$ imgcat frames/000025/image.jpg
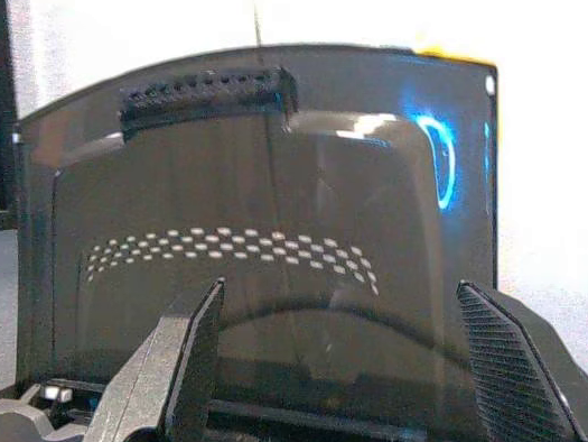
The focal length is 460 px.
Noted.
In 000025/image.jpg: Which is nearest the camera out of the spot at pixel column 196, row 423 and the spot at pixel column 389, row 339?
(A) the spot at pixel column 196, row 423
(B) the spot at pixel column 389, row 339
(A)
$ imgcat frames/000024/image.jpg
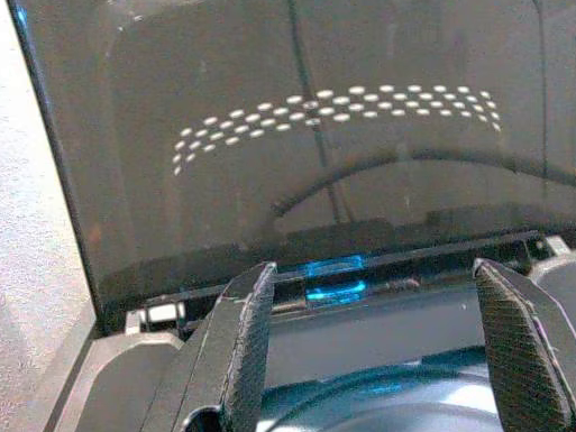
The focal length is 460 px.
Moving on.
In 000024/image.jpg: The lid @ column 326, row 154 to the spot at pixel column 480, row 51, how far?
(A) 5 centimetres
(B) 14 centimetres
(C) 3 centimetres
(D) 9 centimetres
(B)
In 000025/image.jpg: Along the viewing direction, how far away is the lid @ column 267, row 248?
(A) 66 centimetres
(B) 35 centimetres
(B)
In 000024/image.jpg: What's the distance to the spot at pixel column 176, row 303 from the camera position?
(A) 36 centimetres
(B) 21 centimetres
(A)
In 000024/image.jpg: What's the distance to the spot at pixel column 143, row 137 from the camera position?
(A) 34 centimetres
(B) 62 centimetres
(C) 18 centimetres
(A)
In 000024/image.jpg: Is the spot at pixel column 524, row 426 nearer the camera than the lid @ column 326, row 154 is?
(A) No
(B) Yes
(B)
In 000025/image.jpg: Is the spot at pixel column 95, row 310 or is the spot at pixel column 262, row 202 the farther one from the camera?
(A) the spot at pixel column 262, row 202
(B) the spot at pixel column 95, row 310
(B)
